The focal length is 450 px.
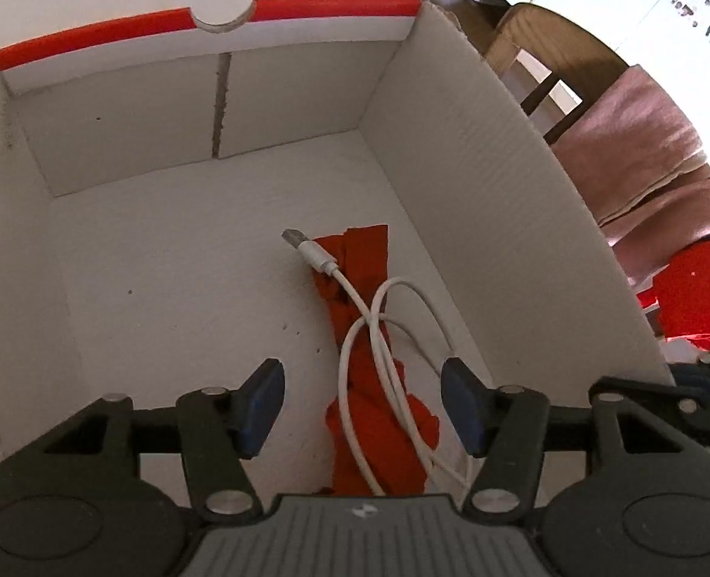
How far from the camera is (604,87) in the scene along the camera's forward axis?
0.445 m

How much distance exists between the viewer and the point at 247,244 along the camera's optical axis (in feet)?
0.778

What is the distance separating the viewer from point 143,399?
0.628 ft

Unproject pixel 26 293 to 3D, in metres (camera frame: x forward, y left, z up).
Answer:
(0.138, 0.124, -0.004)

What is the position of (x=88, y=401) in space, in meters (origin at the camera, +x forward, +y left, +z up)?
(0.180, 0.123, -0.054)

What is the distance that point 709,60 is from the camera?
1023 mm

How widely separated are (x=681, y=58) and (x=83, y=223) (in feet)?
5.678

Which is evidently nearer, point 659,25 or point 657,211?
point 657,211

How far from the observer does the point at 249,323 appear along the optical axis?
0.221m

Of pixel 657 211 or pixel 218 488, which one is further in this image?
pixel 657 211

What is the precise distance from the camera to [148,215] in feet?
0.738

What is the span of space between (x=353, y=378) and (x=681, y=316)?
392mm

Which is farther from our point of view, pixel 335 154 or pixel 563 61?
pixel 563 61

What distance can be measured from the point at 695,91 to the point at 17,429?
1.785 m

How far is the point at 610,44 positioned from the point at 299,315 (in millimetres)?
1731

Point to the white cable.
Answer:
[377, 341]

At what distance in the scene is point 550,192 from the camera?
17.7 centimetres

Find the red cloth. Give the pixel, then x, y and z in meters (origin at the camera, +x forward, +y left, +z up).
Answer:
(367, 402), at (0.187, -0.005, -0.048)

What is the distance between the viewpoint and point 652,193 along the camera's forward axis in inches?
16.77

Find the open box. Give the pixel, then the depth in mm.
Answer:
[488,172], 204 mm
